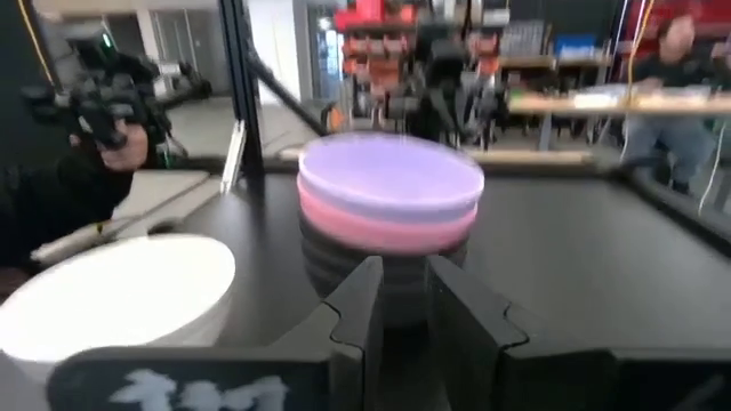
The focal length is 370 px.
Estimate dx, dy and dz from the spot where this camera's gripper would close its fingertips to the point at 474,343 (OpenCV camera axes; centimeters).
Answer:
(1.0, 0.7, -3.9)

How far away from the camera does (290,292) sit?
0.38 meters

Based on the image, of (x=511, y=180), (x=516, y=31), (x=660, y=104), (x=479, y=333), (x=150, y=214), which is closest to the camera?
(x=479, y=333)

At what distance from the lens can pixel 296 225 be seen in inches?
20.62

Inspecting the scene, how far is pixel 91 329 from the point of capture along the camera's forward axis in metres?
0.27

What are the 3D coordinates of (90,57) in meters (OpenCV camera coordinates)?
(-0.389, -0.214, 0.517)

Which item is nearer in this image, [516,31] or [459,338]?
[459,338]

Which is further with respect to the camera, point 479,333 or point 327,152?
point 327,152

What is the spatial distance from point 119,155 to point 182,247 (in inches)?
12.55

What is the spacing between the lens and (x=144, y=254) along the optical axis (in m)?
0.33

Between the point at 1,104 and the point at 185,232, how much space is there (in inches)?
21.27

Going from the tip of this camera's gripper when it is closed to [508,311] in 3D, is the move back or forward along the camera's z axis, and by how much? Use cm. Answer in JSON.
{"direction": "back", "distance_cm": 3.9}

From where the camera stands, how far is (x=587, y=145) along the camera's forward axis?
3.34 meters

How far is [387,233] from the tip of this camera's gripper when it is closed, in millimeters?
133

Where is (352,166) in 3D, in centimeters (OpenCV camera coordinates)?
(-1.3, -4.0, 34.7)

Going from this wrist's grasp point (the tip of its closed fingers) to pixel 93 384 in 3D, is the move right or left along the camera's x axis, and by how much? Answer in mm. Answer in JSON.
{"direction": "left", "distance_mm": 37}

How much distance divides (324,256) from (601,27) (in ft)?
14.19

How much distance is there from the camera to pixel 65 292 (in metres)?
0.28

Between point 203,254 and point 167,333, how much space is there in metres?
0.11

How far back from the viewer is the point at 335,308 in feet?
0.23

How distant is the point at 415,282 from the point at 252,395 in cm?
23.6

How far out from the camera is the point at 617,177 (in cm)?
66.3

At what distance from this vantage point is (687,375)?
0.04 metres

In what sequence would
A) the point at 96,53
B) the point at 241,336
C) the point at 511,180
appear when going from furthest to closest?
1. the point at 511,180
2. the point at 96,53
3. the point at 241,336

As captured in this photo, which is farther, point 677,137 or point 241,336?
point 677,137

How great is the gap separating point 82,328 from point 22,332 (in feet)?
0.13

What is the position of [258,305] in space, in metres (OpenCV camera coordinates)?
(-0.105, 0.095, 0.362)
